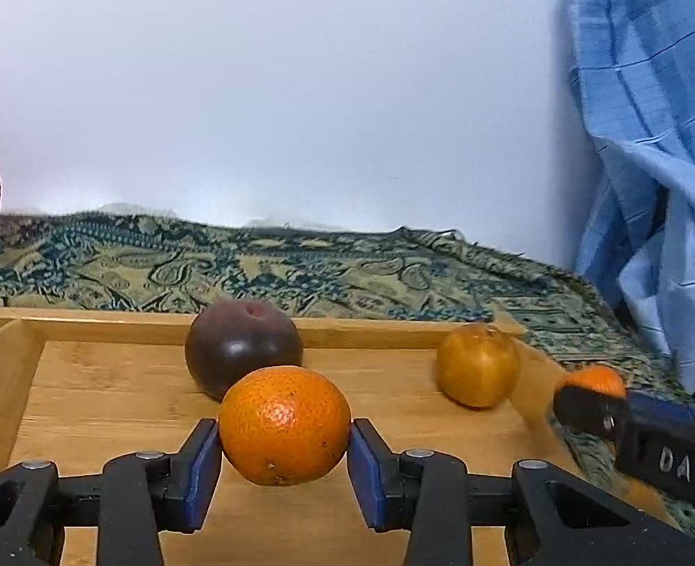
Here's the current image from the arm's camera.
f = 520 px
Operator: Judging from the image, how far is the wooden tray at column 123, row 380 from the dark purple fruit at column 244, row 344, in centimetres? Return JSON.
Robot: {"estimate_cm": 7.8}
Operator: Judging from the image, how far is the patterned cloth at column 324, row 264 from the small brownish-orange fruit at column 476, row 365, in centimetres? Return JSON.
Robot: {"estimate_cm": 22.4}
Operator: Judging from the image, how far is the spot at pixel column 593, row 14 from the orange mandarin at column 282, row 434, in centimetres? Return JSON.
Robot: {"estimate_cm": 67.0}
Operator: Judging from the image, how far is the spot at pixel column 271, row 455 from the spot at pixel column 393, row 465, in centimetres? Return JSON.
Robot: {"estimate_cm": 3.5}
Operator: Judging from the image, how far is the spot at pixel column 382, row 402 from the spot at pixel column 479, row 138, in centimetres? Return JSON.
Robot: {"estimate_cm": 45.8}
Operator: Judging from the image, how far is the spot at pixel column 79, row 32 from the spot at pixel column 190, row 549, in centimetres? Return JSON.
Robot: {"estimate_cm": 51.7}
